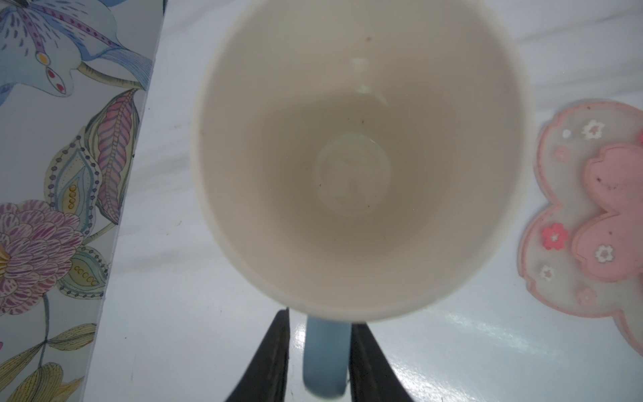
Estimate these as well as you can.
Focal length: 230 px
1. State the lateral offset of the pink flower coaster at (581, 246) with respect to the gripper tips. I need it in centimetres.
right by 15.8
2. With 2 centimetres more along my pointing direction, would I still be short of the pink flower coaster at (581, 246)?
yes
